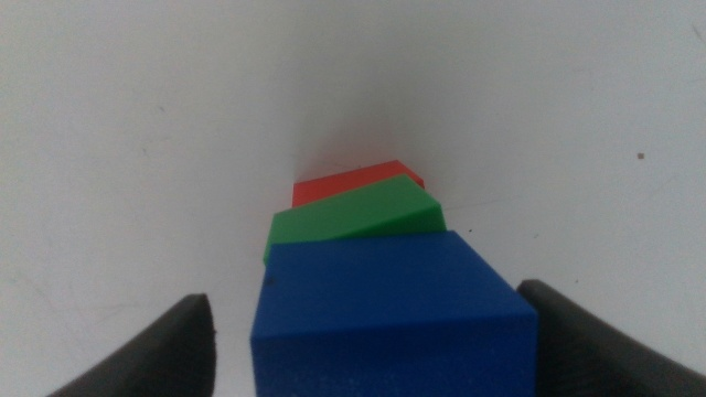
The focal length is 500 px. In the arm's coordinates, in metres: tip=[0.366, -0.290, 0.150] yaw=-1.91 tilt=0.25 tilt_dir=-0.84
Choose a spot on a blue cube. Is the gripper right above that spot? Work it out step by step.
Blue cube: at (385, 309)
Going straight down, the gripper lands at: (374, 320)
Gap right in the picture ≈ 0.000 m
Gap up in the picture ≈ 0.009 m
Picture right, in the arm's axes = (cos(yaw), sin(yaw)) = (cos(-1.91), sin(-1.91)) = (-0.333, -0.943)
Picture up, in the arm's axes = (-sin(yaw), cos(yaw)) = (0.943, -0.333)
Move = gap right × picture right + gap up × picture up = 0.000 × (-0.333, -0.943) + 0.009 × (0.943, -0.333) = (0.008, -0.003) m
New position = tip + move = (0.366, -0.290) + (0.008, -0.003) = (0.374, -0.293) m
Distance to move = √(0.008² + (-0.003)²) = 0.009 m
Lined up (within 0.02 m)? 0.009 < 0.02, so yes
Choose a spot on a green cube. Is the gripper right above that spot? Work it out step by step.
Green cube: at (348, 221)
Going straight down, the gripper lands at: (374, 320)
Gap right in the picture ≈ -0.002 m
Gap up in the picture ≈ 0.016 m
Picture right, in the arm's axes = (cos(yaw), sin(yaw)) = (cos(-1.91), sin(-1.91)) = (-0.333, -0.943)
Picture up, in the arm's axes = (-sin(yaw), cos(yaw)) = (0.943, -0.333)
Move = gap right × picture right + gap up × picture up = -0.002 × (-0.333, -0.943) + 0.016 × (0.943, -0.333) = (0.016, -0.003) m
New position = tip + move = (0.366, -0.290) + (0.016, -0.003) = (0.382, -0.293) m
Distance to move = √(0.016² + (-0.003)²) = 0.016 m
Lined up (within 0.02 m)? 0.016 < 0.02, so yes
